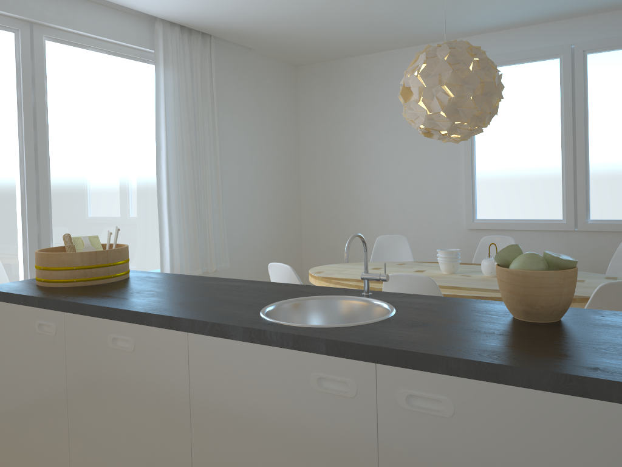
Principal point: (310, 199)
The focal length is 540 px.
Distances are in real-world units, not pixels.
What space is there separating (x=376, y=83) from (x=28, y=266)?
365 centimetres

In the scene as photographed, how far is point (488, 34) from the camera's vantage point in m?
4.95

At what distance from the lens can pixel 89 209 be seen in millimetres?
3918

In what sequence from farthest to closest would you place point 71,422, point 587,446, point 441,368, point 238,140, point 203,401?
point 238,140
point 71,422
point 203,401
point 441,368
point 587,446

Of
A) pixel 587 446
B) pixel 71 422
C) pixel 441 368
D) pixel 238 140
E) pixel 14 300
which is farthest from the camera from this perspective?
pixel 238 140

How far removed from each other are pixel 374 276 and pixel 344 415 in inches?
23.7

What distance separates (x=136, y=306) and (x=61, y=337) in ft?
1.20

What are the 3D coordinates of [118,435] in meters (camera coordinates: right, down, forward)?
(-0.62, 0.76, 1.74)

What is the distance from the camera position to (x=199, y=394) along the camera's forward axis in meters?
1.54

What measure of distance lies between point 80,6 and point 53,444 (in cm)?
297

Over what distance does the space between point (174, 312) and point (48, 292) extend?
72 cm

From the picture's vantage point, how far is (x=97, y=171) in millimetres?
3978

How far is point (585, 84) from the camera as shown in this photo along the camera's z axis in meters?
4.51

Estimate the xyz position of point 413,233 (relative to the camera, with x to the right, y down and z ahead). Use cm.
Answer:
(103, 34, 540)

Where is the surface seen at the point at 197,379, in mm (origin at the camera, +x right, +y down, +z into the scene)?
(-325, 517, 1543)

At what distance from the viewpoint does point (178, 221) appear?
438 centimetres

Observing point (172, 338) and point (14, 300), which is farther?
point (14, 300)

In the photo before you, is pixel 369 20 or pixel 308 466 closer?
pixel 308 466

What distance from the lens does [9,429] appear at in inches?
82.5

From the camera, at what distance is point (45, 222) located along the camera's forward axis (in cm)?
360

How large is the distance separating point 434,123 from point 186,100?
2.21m

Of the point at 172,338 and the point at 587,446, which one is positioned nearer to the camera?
the point at 587,446

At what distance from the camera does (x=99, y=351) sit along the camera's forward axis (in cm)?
178
